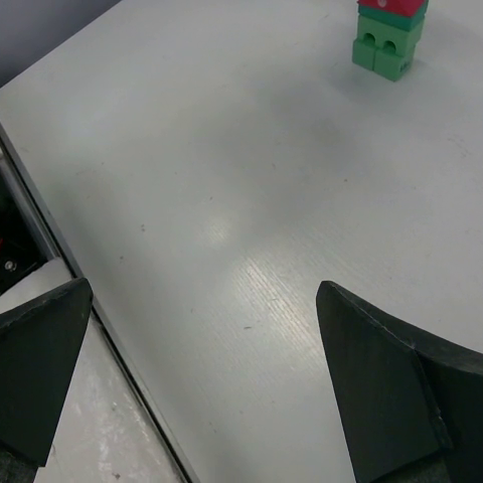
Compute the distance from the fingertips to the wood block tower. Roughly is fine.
38 cm in a straight line.
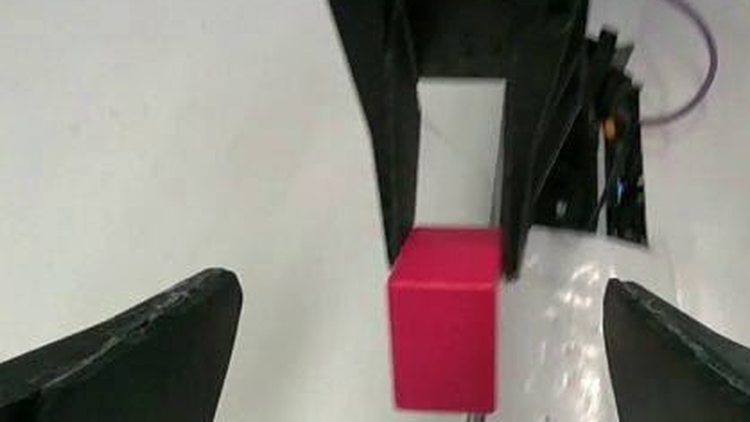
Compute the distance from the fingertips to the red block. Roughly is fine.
5 cm in a straight line.
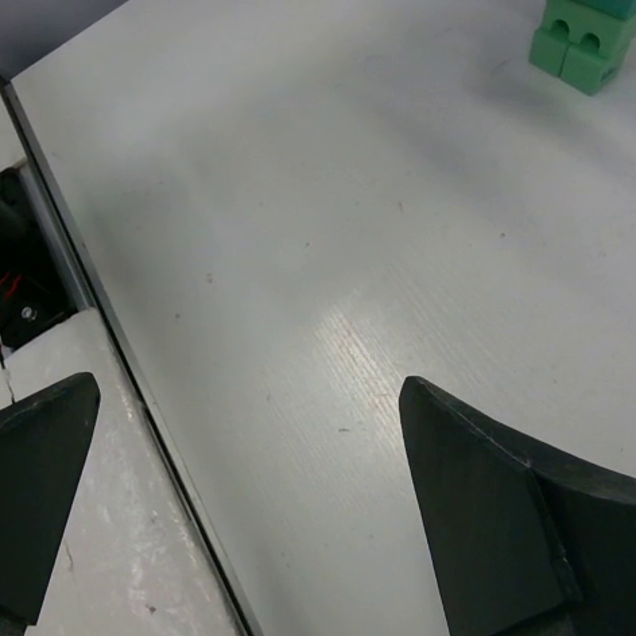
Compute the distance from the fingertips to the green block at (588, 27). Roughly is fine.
39 cm in a straight line.
